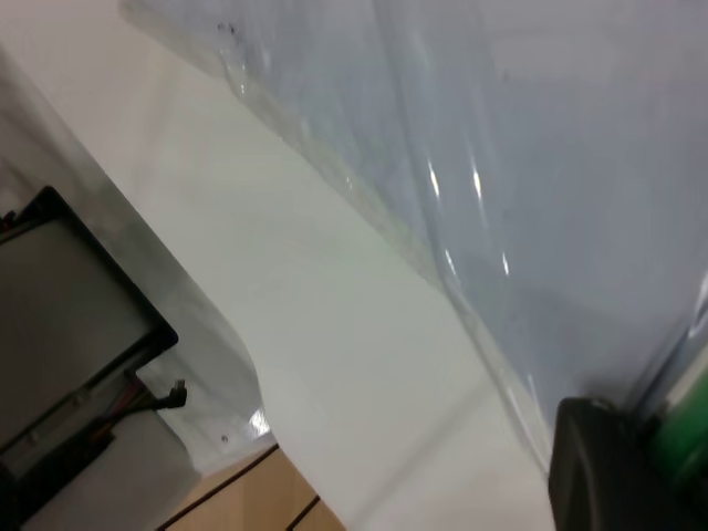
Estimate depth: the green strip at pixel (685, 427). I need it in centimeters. 11 cm.
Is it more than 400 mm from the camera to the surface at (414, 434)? No.
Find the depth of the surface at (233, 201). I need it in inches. 10 in.
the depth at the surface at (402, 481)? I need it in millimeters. 295 mm.
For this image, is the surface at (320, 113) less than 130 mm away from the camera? No.
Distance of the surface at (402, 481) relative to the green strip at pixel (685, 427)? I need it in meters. 0.20 m.
